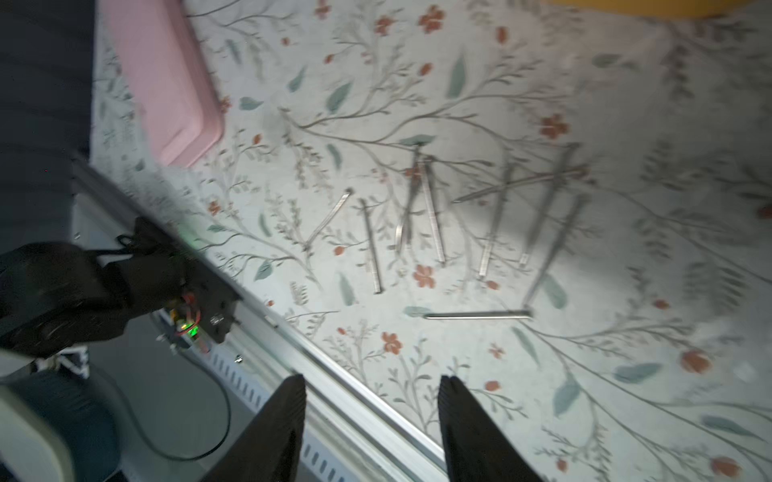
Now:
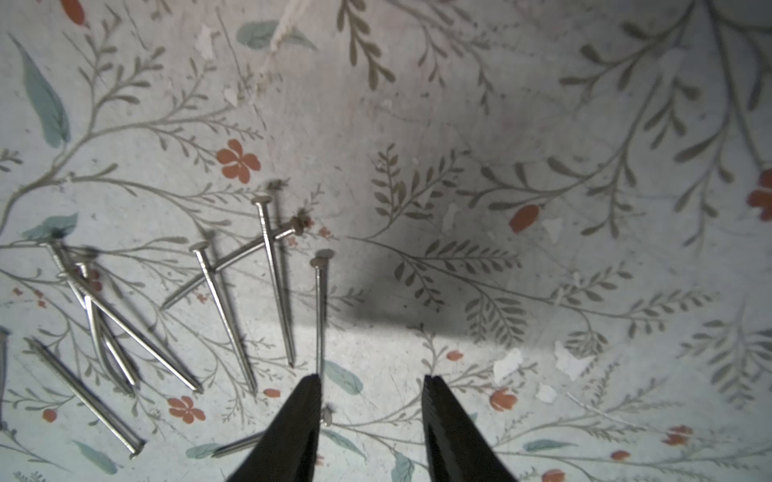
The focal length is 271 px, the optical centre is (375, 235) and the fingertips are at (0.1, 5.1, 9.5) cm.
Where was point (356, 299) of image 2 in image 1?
[594, 234]
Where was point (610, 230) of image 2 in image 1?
out of view
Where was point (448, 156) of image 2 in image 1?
[716, 152]
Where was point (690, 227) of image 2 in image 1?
out of view
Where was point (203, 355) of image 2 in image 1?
[459, 242]
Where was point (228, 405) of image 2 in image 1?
[455, 283]
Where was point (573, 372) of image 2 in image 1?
out of view
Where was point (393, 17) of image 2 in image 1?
[705, 62]
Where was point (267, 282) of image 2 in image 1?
[533, 205]
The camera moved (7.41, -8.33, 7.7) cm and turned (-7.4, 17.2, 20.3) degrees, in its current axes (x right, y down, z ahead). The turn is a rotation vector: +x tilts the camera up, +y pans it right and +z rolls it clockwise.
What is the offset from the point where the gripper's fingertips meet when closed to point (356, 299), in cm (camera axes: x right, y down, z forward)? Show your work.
In image 1: (594, 234)
Lens distortion: small
Corrected for the turn = (594, 234) rotated by (7.4, -17.2, -20.3) degrees = (471, 150)
Disparity in y = 150 - 299 = -149 px
Pixels from centre = 150 - 235 = -85 px
Depth = (focal length × move down - pixels from centre × move ahead) / disparity = (271 × (-8.33) - (-85) × 7.7) / (-149) = (-2257.43 - (-654.5)) / (-149) = -1602.93 / (-149) = 10.8 cm
Right of the camera ≈ -0.8 cm
Down from the camera ≈ 2.4 cm
Offset = (right, down, depth) - fingertips = (-0.8, 2.4, 10.8) - (0.1, 5.1, 9.5) = (-0.9, -2.7, 1.3) cm
Between the fingers? no
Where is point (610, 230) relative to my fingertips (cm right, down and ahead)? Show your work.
In image 1: out of view, so can't triangulate
Depth ≈ 9.5 cm
Right of the camera = (x - centre x) × depth / focal length = (610 - 375) × 9.5 / 271 = 8.2 cm
Down from the camera = (y - centre y) × depth / focal length = (230 - 235) × 9.5 / 271 = -0.2 cm
Offset = (right, down, depth) - fingertips = (8.2, -0.2, 9.5) - (0.1, 5.1, 9.5) = (8.1, -5.3, 0.0) cm
Between the fingers? no
